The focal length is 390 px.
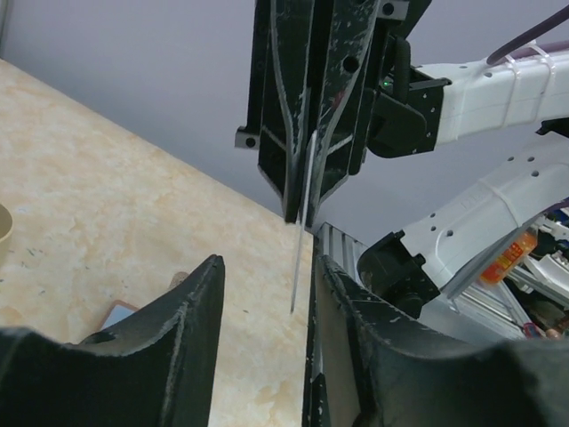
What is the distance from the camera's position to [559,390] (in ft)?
0.103

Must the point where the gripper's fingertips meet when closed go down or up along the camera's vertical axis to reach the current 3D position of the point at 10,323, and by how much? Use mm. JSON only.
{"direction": "down", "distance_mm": 69}

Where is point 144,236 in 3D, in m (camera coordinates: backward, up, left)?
(-0.468, -0.028, 0.173)

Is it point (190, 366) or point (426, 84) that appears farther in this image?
point (426, 84)

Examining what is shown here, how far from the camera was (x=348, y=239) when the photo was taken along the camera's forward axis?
791 mm

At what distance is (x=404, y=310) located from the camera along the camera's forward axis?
0.428 metres

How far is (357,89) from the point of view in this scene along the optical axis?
0.674 feet

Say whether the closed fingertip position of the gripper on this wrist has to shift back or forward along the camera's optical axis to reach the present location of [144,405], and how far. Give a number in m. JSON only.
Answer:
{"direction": "back", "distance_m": 0.093}

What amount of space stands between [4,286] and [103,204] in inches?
6.80

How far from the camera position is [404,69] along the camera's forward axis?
0.953 ft

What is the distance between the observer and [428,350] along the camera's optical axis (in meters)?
0.063

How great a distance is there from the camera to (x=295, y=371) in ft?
1.387

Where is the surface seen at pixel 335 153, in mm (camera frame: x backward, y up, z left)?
(-212, 33, -28)

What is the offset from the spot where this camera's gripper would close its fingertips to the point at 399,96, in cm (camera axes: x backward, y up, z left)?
(-14.6, 10.8, -9.4)

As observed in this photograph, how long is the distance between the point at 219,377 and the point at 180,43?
1.846ft

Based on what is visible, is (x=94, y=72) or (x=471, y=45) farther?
(x=94, y=72)

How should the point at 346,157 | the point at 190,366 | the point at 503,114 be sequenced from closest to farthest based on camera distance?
the point at 190,366
the point at 346,157
the point at 503,114

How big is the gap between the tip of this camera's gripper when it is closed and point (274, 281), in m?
0.398

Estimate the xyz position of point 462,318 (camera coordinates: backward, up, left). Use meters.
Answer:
(-0.766, -0.207, -0.350)

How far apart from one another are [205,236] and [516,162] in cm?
38.8

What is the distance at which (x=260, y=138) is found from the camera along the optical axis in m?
0.229

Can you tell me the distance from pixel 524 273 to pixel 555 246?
0.127m

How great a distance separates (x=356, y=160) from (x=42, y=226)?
0.344 meters

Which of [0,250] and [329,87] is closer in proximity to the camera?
[329,87]

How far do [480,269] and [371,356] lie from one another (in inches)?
32.24

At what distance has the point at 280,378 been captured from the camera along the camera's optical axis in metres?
0.403

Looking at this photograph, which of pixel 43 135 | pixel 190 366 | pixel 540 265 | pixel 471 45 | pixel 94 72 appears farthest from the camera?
pixel 540 265
